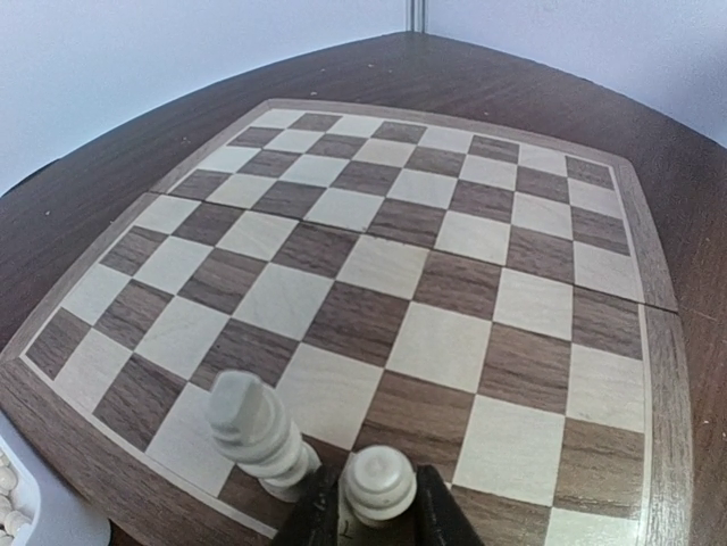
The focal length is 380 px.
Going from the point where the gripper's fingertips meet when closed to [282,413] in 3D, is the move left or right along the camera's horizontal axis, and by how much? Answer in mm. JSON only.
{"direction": "left", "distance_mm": 18}

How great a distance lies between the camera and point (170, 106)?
0.376 meters

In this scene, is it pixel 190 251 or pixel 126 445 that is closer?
pixel 126 445

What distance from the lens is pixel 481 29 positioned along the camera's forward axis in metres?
0.546

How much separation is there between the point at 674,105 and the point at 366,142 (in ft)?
1.464

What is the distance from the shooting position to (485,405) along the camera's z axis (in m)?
0.112

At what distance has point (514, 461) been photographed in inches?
3.89

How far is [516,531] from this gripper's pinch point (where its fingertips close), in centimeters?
4.1

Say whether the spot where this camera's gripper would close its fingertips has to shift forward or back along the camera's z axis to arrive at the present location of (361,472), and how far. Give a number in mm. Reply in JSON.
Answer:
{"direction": "back", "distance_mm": 30}

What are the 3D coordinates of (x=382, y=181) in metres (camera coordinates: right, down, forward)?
(0.004, -0.053, 0.193)

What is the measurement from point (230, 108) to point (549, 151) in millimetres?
305

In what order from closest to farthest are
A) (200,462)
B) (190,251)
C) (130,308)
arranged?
(200,462)
(130,308)
(190,251)

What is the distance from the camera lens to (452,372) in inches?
4.72

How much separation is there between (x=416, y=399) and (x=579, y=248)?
10.5 centimetres

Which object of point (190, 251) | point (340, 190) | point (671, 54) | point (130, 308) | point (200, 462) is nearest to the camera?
point (200, 462)

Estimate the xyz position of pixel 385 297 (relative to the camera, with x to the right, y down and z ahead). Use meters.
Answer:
(0.004, 0.005, 0.142)

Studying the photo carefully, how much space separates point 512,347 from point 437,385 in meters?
0.030

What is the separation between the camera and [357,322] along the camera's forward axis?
5.29 inches

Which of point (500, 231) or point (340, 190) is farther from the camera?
point (340, 190)

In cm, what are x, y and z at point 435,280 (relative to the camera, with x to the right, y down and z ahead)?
(2.4, -0.2, 14.6)

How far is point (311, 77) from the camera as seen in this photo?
39.4 centimetres

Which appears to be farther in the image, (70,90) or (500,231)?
(70,90)

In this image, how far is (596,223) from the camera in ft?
0.553

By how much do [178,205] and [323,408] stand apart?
143mm

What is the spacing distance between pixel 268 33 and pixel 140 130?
0.244 meters

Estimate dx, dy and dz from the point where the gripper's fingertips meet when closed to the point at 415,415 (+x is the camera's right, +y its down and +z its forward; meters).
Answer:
(0.011, -0.013, 0.018)

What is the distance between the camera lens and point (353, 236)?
0.538 feet
